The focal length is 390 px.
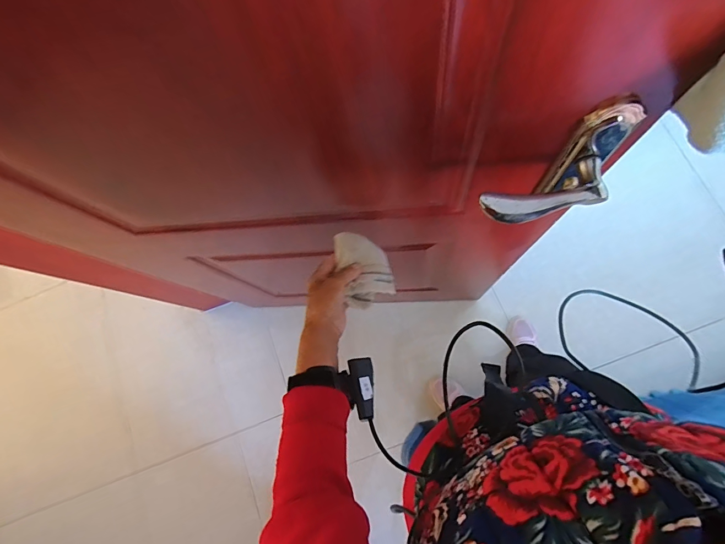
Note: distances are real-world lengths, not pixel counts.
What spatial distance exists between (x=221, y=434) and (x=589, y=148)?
1.47m

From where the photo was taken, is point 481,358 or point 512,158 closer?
point 512,158

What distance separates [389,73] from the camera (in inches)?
23.11

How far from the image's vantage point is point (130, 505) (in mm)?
1278

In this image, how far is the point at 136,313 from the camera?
1.44 metres

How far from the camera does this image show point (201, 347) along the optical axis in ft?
4.66

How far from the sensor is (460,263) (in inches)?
50.69

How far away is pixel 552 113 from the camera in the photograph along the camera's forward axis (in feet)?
1.11

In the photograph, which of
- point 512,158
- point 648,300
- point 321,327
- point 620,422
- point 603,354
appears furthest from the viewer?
point 648,300

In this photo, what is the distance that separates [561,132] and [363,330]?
4.262 feet

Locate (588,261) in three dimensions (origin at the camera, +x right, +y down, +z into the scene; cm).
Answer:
(80.2, -3.8, 138.4)

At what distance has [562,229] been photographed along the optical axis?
1.36 m

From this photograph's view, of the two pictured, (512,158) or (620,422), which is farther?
(512,158)

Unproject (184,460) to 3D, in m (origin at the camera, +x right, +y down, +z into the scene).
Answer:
(-0.631, 0.668, 1.382)

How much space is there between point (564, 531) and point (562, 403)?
0.23 metres

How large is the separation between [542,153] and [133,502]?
1561mm

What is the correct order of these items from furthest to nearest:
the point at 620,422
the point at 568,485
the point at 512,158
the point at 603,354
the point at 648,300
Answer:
the point at 648,300, the point at 603,354, the point at 512,158, the point at 620,422, the point at 568,485

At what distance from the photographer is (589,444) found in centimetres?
24.5

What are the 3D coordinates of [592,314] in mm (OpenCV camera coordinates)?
(719, 134, 1218)

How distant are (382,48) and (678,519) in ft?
1.96

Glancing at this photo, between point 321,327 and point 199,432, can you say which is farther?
point 199,432

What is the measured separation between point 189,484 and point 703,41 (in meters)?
1.66

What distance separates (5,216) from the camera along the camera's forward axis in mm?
558
